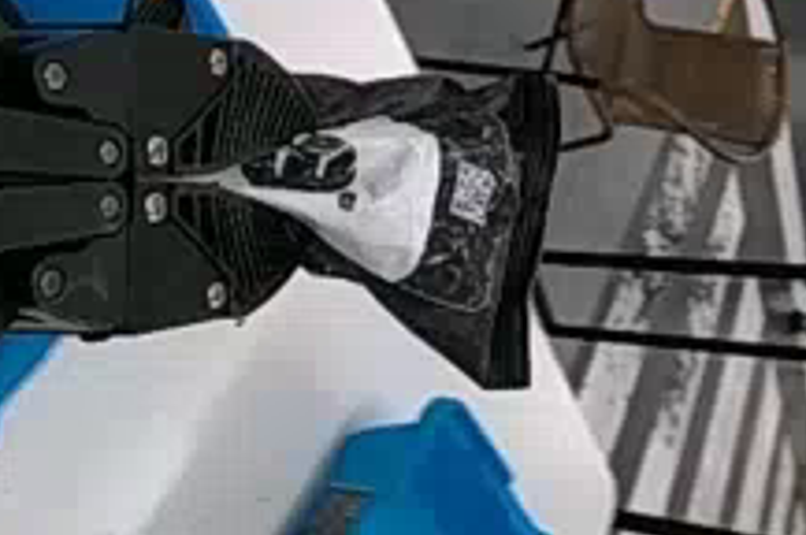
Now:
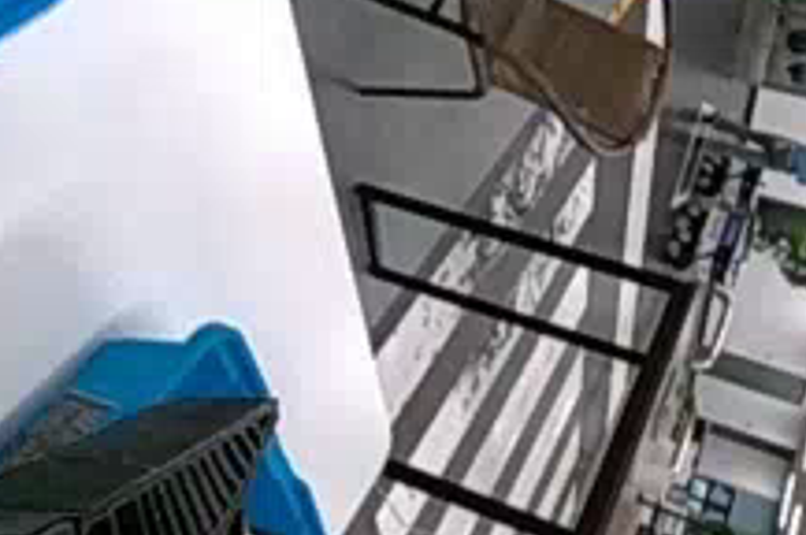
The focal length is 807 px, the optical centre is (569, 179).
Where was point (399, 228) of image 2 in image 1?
[563, 284]
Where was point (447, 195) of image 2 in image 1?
[600, 240]
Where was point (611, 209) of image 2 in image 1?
[763, 215]
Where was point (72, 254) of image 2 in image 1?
[305, 363]
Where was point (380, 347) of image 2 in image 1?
[578, 398]
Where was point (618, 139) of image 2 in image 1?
[753, 143]
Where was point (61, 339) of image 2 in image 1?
[313, 442]
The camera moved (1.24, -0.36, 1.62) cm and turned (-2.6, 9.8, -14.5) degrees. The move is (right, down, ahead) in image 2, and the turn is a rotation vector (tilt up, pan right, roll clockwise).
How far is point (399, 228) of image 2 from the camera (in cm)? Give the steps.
Same point in image 1: (563, 284)
Lens distortion: small
Corrected for the turn = (563, 284) rotated by (2.6, -9.8, 14.5) degrees = (403, 226)
Shift in x = 403 − 399 = 4 px, too small to triangulate
Estimated depth ≈ 253.1 cm
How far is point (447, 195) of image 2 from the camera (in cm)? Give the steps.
Same point in image 1: (600, 240)
Lens distortion: small
Corrected for the turn = (600, 240) rotated by (2.6, -9.8, 14.5) degrees = (451, 192)
Shift in x = 451 − 447 = 4 px, too small to triangulate
Estimated depth ≈ 279.3 cm
